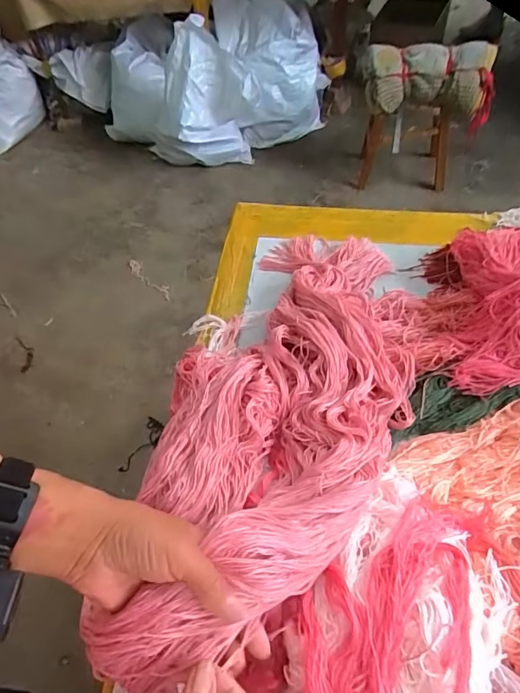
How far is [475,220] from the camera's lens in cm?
70.5

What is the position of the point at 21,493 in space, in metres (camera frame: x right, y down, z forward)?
(-0.150, 0.093, 0.293)

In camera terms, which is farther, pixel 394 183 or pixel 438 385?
pixel 394 183

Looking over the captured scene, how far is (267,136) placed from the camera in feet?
6.699

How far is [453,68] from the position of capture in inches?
58.93

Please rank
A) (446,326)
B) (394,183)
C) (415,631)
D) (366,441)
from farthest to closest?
(394,183) → (446,326) → (366,441) → (415,631)

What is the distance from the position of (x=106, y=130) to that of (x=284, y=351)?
2.092m

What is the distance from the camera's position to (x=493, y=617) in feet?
1.075

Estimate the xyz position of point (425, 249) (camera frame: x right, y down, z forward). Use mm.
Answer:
(239, -140, 671)

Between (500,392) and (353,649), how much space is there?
0.988 feet

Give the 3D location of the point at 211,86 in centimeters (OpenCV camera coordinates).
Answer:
(-16.8, -90.7, 162.1)

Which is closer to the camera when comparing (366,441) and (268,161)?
(366,441)

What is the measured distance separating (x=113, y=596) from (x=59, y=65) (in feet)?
7.628

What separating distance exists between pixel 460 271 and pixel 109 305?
1.261 meters

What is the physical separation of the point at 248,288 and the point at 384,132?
134.7cm

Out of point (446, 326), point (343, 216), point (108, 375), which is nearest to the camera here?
point (446, 326)

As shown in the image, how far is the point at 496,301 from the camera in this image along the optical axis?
0.509 metres

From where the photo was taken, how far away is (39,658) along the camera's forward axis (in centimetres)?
94.5

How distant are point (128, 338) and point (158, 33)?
4.535 ft

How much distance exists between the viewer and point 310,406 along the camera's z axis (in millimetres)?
474

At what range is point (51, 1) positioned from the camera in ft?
5.949

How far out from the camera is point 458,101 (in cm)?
151.4
